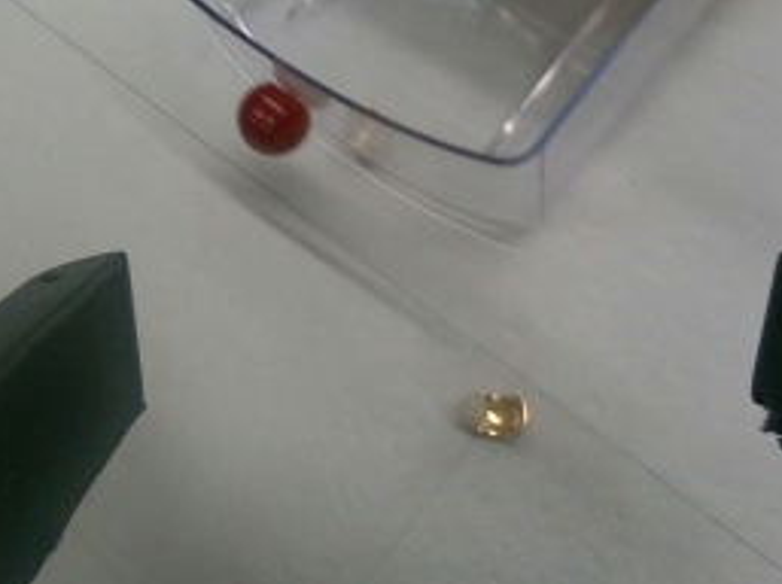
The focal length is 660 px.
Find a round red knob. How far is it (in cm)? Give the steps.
Position in the image: (272, 111)
Edge pixels: (247, 95), (297, 145)
Size in the image = √((297 − 247)² + (145 − 95)²) = 71 px
Actual size ≈ 1.6 cm
Distance from the camera = focal length × actual size / size in the image = 660 × 1.6 / 71 = 14.9 cm
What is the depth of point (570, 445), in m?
0.150
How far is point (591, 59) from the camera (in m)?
0.190
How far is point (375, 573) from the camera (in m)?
0.144
